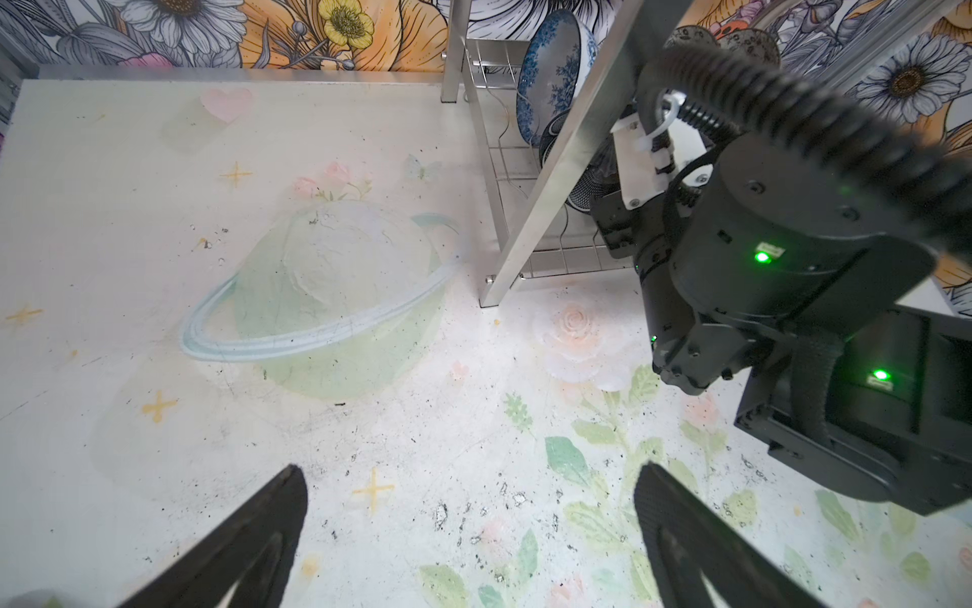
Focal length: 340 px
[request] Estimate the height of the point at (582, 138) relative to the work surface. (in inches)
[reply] 8.5in.
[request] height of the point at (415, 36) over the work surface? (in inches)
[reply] 1.2in.
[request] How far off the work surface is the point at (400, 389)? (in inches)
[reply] 0.0in.
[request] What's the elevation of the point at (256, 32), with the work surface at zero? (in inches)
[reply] 0.9in.
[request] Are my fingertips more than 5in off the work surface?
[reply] Yes.
